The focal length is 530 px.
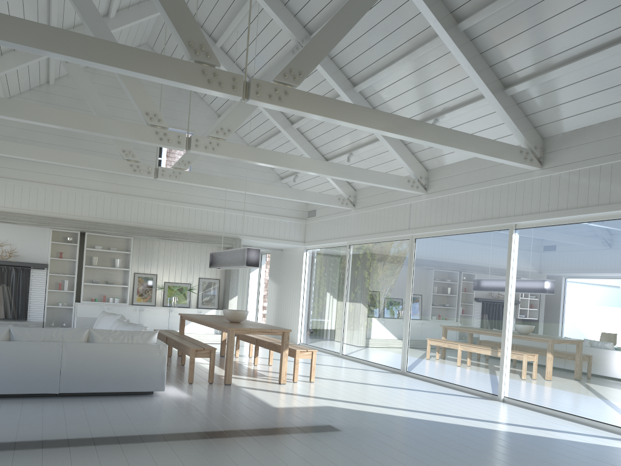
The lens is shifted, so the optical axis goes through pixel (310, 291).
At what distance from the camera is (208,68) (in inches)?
193

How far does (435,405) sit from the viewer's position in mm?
6673

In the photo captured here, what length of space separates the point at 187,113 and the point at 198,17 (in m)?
2.64

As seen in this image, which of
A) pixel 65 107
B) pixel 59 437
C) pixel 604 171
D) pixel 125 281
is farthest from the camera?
pixel 125 281

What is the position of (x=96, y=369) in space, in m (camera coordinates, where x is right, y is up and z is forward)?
(-2.30, -0.83, 5.73)

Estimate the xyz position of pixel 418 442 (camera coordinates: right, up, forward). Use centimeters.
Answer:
(98, -136, 486)

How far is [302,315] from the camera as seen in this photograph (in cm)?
1306

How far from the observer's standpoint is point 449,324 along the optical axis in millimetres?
8271

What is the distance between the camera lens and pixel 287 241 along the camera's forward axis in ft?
42.1

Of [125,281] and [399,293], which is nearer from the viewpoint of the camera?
[399,293]

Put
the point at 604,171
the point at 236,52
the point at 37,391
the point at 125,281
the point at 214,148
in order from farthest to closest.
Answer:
the point at 125,281 > the point at 236,52 > the point at 214,148 > the point at 604,171 > the point at 37,391

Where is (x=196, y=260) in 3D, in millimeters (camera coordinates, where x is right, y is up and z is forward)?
(-2618, 726, 12241)

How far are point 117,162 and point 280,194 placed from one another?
2.97 meters

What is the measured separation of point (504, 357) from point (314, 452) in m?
3.95

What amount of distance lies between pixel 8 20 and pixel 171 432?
3566mm

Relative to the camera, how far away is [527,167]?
6.83 m

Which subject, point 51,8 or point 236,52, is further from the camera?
point 236,52

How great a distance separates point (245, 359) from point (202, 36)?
6.03m

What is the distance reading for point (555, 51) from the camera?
577cm

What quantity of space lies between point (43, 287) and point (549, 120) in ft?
30.8

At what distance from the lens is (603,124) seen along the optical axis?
241 inches

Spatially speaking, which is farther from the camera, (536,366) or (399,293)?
(399,293)

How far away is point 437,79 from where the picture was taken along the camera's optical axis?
7139mm
